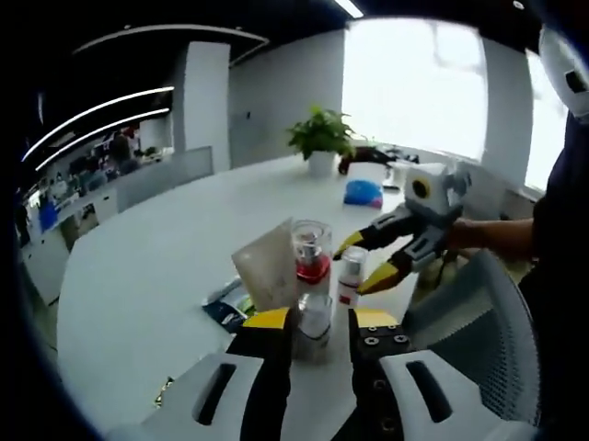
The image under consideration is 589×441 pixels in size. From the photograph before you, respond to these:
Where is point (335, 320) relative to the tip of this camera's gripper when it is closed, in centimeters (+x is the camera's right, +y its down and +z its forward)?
(3.4, 8.9, 14.2)

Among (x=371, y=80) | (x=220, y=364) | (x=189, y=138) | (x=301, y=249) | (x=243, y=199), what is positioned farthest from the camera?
(x=189, y=138)

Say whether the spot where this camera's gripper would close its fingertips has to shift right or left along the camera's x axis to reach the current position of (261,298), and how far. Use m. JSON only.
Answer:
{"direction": "left", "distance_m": 0.036}

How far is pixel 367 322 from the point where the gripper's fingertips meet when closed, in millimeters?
49

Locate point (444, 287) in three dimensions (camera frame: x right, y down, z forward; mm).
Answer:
(185, 86, 223)

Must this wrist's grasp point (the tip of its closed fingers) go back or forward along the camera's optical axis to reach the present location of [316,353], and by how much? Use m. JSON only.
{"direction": "forward", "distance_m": 0.063}

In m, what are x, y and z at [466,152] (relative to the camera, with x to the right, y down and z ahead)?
(1.611, -0.782, 1.502)

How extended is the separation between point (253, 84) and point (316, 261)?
3.30m

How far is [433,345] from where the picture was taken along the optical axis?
7.06 inches

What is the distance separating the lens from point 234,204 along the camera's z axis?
2.115 ft

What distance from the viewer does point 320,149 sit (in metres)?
0.90

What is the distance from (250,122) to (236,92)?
723 millimetres

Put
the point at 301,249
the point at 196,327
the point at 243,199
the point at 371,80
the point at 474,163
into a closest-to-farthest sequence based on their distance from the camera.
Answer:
the point at 301,249
the point at 196,327
the point at 243,199
the point at 474,163
the point at 371,80

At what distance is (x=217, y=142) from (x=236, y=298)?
2768 mm

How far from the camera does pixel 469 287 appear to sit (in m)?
0.18

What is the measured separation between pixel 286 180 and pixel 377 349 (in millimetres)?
878

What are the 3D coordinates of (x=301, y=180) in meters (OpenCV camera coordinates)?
(-0.061, -0.213, 0.889)

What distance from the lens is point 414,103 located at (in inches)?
62.65

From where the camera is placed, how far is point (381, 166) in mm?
604

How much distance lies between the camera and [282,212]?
1.913 ft

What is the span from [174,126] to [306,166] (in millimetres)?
2345

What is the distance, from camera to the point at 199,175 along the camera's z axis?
1.64 m

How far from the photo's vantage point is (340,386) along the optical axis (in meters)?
0.17

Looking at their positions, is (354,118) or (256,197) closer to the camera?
(256,197)

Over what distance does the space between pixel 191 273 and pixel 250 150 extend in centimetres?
303.6

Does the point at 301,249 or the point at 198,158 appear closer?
the point at 301,249

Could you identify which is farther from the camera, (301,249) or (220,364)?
(301,249)
